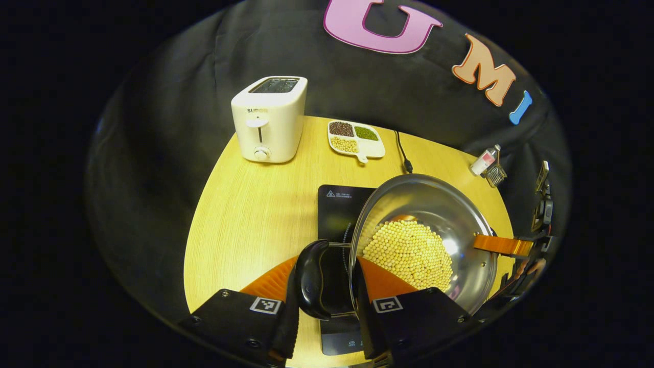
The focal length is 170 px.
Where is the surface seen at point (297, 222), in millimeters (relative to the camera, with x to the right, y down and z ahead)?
(-51, 65, 262)

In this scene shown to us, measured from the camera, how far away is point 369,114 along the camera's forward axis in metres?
0.466

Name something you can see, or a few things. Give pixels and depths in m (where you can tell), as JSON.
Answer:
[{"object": "white toaster", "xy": [268, 120], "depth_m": 0.236}, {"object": "wooden table", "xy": [245, 214], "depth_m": 0.250}, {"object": "steel pot", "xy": [434, 204], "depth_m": 0.209}, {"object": "black induction cooktop", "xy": [337, 204]}, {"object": "black handle", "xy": [312, 278], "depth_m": 0.098}]

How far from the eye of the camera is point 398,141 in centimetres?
46.5

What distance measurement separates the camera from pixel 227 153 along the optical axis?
1.048 feet

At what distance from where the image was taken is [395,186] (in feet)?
0.568

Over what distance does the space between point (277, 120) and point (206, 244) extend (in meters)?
0.265

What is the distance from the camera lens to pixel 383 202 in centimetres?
18.3

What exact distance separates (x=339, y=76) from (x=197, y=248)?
0.554m

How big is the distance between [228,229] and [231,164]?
159 mm

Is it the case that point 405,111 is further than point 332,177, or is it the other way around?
point 405,111

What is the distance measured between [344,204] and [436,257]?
17.4 centimetres

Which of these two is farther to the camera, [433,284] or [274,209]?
[274,209]

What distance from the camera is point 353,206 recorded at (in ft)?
0.811

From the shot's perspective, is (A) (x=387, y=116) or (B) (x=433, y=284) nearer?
(B) (x=433, y=284)

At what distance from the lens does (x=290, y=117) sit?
0.806 feet

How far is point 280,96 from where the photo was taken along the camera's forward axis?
0.217 meters

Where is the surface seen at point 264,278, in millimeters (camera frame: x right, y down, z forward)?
(-44, 71, 90)
